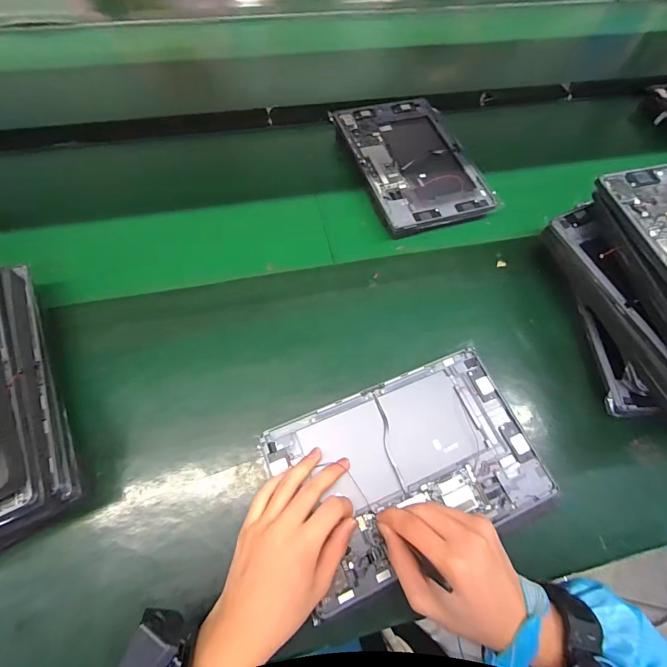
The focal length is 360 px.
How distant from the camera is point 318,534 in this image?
29.0 centimetres

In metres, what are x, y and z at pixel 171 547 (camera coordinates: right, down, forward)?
(-0.155, 0.205, 0.345)

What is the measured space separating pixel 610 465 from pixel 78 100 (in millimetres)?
1317

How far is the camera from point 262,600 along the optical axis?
269 mm

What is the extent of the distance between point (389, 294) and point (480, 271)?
0.456ft

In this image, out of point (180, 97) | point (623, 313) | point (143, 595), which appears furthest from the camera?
point (180, 97)

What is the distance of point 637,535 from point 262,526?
14.70 inches

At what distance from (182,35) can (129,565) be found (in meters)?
1.300

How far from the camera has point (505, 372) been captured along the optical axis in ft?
1.461

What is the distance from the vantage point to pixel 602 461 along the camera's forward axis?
15.53 inches

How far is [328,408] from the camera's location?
37.4 cm

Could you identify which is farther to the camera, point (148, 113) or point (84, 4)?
point (148, 113)

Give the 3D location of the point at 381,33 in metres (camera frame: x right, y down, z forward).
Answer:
(0.163, -1.013, 1.220)

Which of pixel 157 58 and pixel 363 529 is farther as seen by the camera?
pixel 157 58

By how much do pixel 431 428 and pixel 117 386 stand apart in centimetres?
34.2

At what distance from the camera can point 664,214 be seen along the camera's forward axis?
0.367 meters

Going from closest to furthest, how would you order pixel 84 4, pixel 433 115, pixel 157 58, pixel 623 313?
pixel 623 313 < pixel 433 115 < pixel 84 4 < pixel 157 58

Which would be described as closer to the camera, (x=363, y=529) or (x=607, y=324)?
(x=363, y=529)

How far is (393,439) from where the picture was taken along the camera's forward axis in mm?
372

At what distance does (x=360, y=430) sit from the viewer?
37.5 cm

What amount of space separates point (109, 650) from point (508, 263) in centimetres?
59.8

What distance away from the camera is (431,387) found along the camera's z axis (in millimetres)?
397

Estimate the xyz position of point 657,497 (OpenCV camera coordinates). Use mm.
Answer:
(340, 173, 380)
